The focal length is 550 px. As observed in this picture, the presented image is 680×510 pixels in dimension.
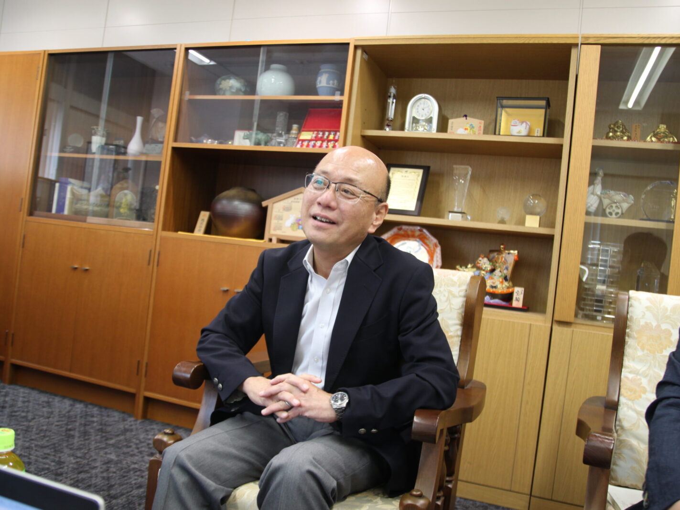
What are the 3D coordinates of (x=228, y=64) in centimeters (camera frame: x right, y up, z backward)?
(-61, 104, -301)

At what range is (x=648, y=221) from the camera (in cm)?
230

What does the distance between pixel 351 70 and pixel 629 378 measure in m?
1.86

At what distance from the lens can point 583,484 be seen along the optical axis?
7.39ft

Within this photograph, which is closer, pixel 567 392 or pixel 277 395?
pixel 277 395

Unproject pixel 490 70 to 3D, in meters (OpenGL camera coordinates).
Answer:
(0.77, 0.94, -2.80)

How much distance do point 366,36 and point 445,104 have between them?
21.8 inches

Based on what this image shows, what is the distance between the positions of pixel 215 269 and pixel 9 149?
5.44ft

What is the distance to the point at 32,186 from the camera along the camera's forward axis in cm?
336

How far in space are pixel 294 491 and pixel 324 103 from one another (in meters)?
2.11

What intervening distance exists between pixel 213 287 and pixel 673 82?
228 centimetres

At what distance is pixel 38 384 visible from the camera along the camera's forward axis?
331cm

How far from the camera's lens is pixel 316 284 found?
5.07 ft

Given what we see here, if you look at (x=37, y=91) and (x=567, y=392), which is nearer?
(x=567, y=392)

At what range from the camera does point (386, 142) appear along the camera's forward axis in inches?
113

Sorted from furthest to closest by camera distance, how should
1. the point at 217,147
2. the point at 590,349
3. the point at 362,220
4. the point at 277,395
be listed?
1. the point at 217,147
2. the point at 590,349
3. the point at 362,220
4. the point at 277,395

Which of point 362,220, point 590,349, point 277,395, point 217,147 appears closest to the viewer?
point 277,395

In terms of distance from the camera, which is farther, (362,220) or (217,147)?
(217,147)

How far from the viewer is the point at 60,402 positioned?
310 cm

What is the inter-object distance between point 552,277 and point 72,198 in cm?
272

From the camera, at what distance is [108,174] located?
10.7ft

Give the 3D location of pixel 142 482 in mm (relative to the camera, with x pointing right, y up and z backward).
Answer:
(-786, -905, -2201)

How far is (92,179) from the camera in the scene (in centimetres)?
329
